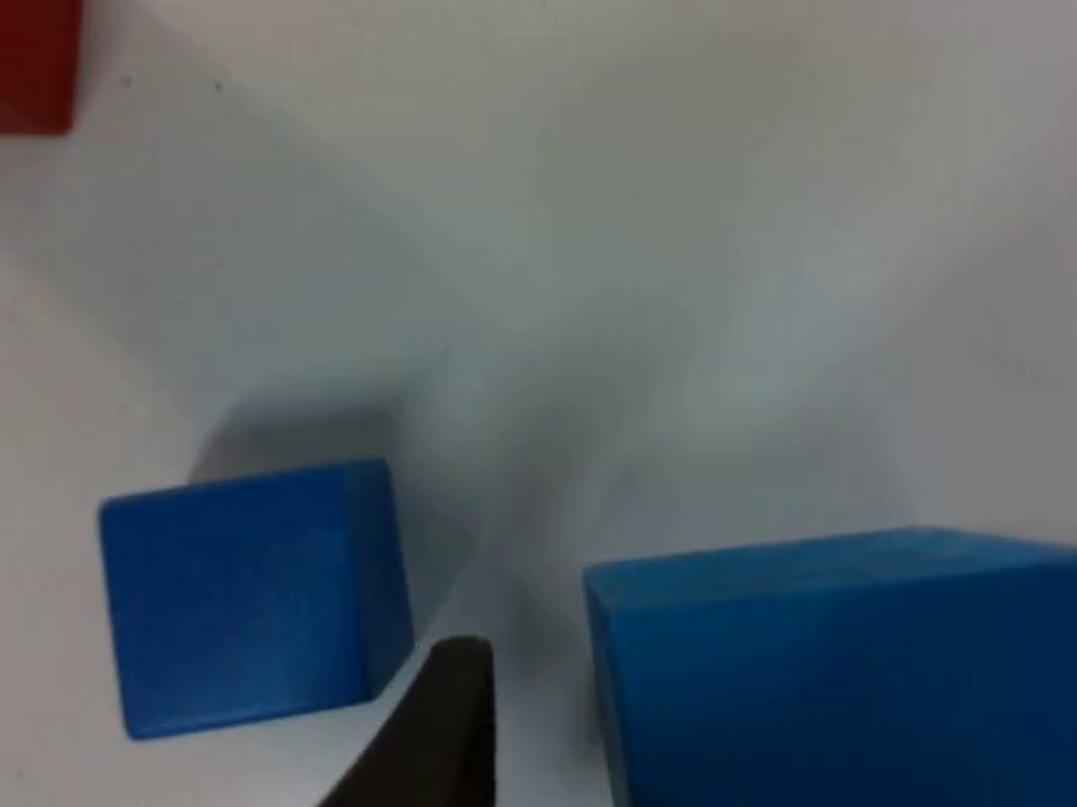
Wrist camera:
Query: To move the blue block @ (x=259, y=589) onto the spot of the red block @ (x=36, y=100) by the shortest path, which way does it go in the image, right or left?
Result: left
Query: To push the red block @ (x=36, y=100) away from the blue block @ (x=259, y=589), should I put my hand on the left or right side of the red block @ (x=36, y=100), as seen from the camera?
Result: right
